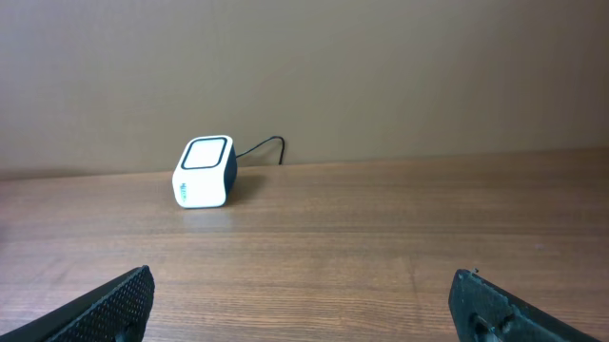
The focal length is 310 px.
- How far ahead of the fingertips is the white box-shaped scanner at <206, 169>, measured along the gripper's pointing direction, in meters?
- 0.385 m.
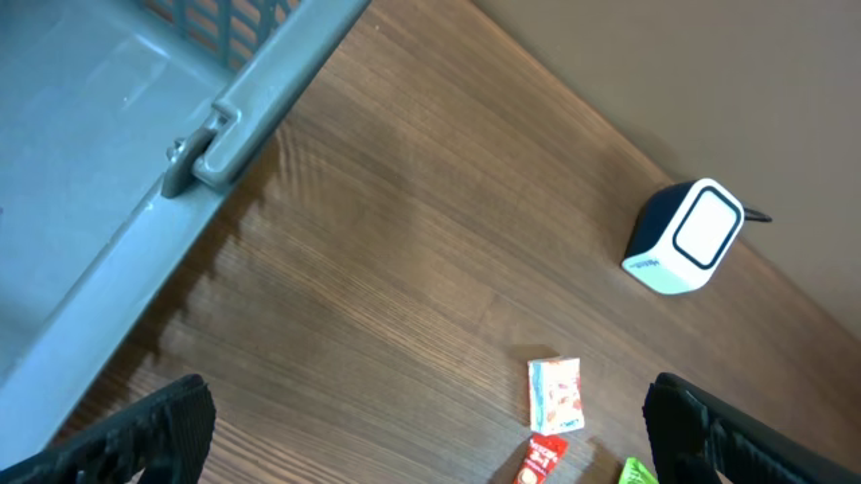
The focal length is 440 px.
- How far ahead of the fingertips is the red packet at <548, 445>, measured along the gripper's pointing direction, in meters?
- 0.241 m.
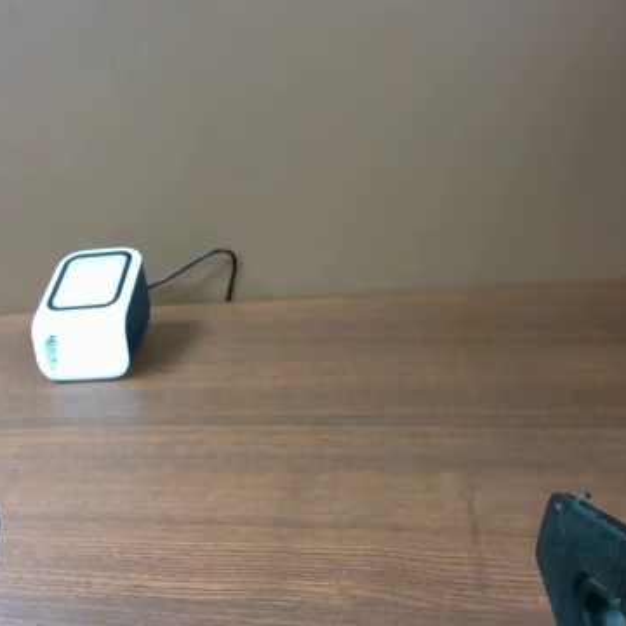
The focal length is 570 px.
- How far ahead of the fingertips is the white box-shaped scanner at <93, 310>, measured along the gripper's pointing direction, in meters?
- 0.385 m.
